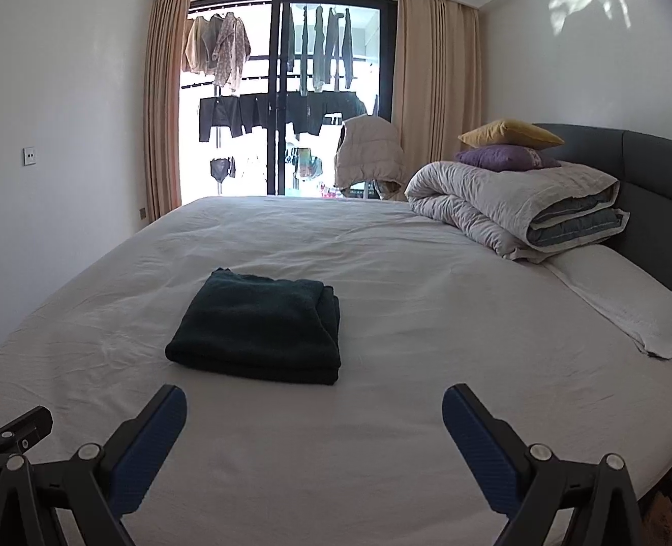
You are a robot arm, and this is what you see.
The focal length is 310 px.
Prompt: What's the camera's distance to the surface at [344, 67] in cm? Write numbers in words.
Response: Two hundred eighty-two centimetres.

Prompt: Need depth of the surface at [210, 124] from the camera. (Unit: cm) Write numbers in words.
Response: Three hundred nine centimetres.

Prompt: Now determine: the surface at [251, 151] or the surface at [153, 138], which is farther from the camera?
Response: The surface at [251, 151].

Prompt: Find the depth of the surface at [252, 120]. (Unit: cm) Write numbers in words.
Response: Three hundred fifteen centimetres.

